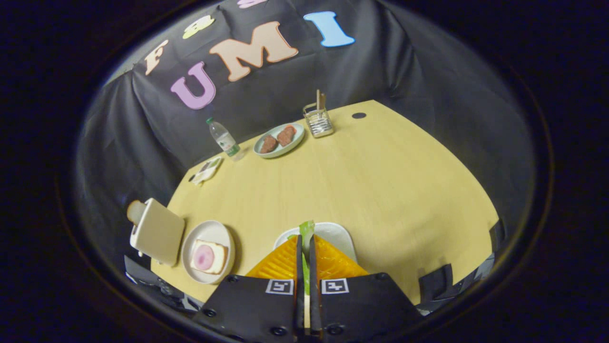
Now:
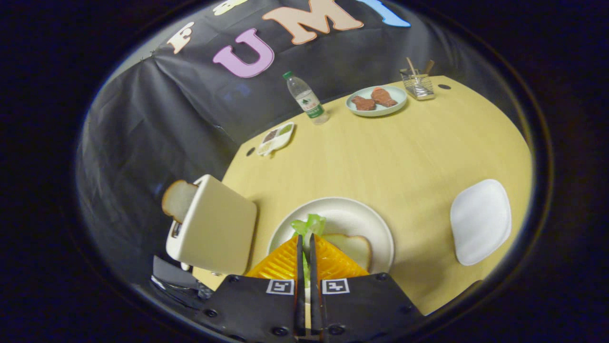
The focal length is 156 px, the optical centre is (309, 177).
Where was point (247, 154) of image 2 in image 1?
[189, 180]
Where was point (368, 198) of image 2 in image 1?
[234, 226]
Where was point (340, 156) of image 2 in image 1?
[233, 192]
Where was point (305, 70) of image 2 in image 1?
[240, 104]
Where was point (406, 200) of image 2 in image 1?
[254, 230]
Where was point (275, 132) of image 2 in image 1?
[208, 163]
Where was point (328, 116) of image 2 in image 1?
[244, 154]
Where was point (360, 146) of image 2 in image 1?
[248, 184]
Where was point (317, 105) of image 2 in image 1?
[231, 146]
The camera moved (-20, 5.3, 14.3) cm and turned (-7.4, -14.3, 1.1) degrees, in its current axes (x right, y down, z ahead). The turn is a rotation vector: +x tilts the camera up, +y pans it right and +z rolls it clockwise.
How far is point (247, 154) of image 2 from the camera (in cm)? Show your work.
In image 1: (189, 180)
Lens distortion: too large to triangulate
Depth ≈ 68.9 cm
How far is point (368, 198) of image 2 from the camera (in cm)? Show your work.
In image 1: (234, 226)
Lens distortion: too large to triangulate
Depth ≈ 26.2 cm
